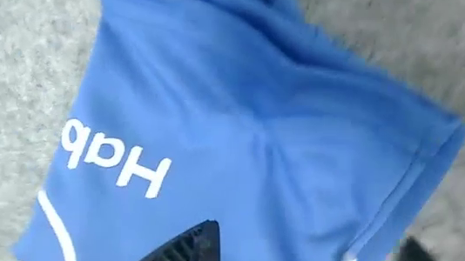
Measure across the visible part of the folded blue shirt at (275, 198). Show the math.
True size ~ 16.1 cm
Edge pixels: (79, 88), (383, 259)
Size in pixels = sqrt((383 - 79)**2 + (259 - 88)**2) = 349 px
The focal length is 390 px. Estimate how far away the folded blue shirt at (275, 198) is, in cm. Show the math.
Depth = focal length * true size / size in pixels = 390 * 16.1 / 349 = 18.0 cm
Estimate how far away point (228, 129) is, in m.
0.174
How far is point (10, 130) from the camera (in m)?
0.189
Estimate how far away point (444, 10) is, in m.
0.153
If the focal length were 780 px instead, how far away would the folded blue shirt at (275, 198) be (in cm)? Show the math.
Depth = focal length * true size / size in pixels = 780 * 16.1 / 349 = 36.0 cm
